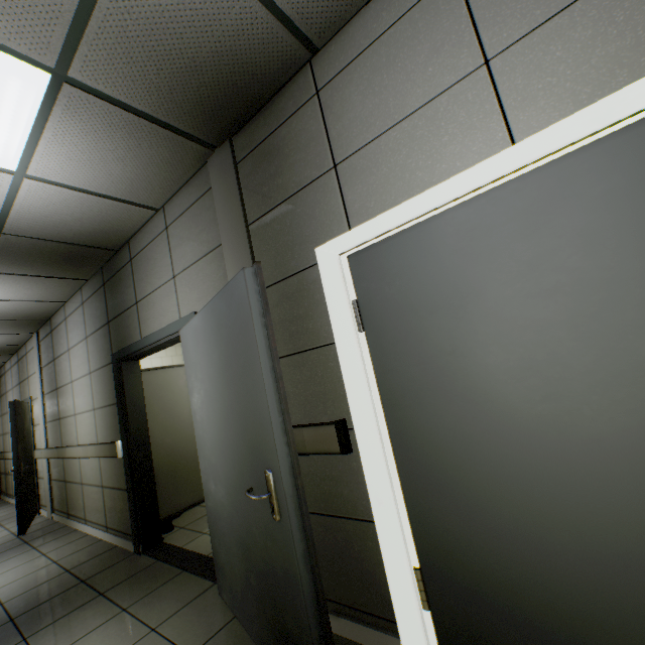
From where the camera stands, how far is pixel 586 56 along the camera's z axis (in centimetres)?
117

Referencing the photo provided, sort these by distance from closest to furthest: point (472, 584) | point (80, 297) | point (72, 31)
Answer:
point (472, 584) < point (72, 31) < point (80, 297)

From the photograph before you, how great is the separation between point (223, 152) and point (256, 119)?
37cm

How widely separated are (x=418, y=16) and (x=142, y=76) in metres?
1.49

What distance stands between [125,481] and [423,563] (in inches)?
139

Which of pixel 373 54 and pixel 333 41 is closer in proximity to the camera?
pixel 373 54

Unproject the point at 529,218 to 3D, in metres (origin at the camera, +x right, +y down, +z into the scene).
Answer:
(0.81, -0.41, 1.27)

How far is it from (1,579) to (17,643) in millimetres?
1764

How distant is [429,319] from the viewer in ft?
4.96

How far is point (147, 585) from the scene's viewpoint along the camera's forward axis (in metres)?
2.80

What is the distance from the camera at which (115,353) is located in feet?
12.3

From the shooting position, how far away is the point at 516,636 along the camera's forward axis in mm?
1314

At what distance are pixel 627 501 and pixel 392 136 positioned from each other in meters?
1.78

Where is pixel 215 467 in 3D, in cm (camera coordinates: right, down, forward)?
(-74, 99, 222)

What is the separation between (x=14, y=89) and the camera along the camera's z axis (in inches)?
68.2

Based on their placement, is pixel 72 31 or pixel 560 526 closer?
pixel 560 526

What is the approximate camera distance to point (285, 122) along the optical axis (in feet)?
6.81

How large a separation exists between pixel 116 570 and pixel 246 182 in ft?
12.7

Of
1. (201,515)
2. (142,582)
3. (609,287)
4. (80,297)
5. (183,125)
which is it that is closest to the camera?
(609,287)

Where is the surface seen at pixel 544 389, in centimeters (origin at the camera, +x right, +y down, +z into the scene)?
(86, 26, 124)

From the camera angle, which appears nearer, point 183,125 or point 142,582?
point 183,125

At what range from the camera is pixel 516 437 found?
1305 millimetres

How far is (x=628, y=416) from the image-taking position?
3.61ft
